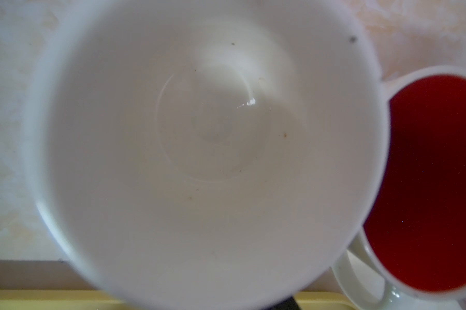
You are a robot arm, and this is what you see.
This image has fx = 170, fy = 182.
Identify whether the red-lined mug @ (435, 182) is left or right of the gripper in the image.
Hmm, right.
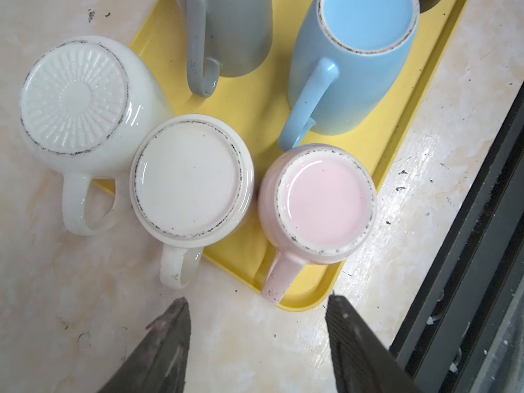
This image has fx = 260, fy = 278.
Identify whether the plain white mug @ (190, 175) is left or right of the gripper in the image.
Hmm, left.
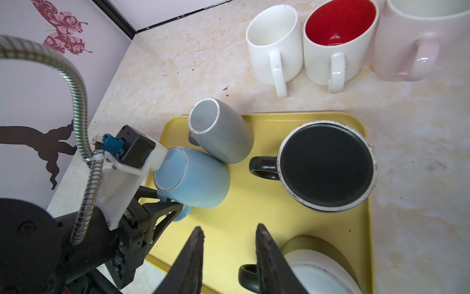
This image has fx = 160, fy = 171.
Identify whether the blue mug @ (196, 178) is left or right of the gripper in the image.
Hmm, left.
